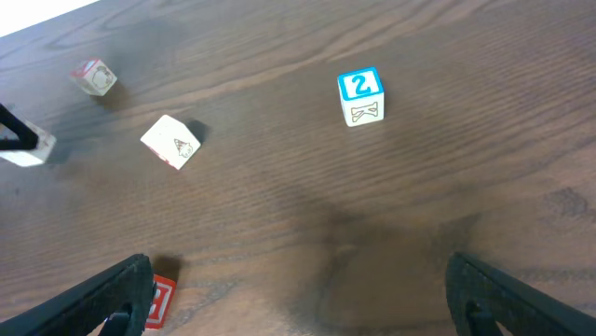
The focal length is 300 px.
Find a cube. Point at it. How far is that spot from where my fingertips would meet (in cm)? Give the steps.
Where the fingertips would meet: at (294, 278), depth: about 9.5 cm
Cube: at (358, 83), depth: about 22.4 cm
Ahead = object depth - fingertip depth = 22.4 - 9.5 = 12.9 cm
Right of the fingertips: about 4.8 cm
Down from the fingertips: about -9.6 cm
Distance = sqrt(ahead^2 + right^2 + down^2) = sqrt(12.9^2 + 4.8^2 + (-9.6)^2) = 16.8 cm
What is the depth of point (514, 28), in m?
0.258
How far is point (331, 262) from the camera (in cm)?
19.0
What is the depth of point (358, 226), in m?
0.198
